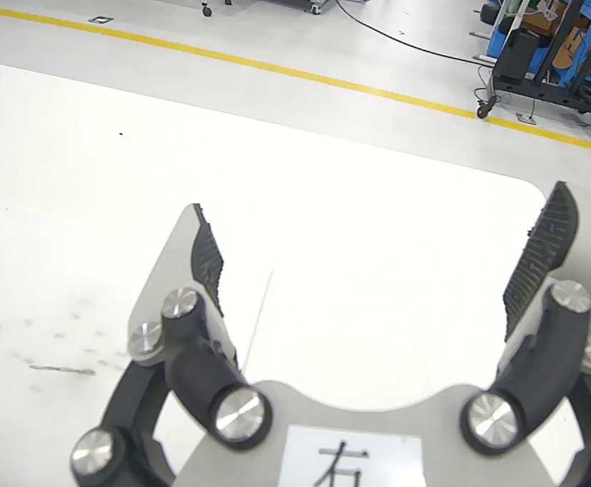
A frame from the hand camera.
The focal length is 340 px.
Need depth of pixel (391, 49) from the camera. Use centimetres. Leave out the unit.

247.0

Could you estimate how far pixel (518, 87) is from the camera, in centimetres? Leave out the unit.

194.7

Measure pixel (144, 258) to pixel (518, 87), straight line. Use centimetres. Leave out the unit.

251.4

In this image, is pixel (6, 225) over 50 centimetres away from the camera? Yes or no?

No.

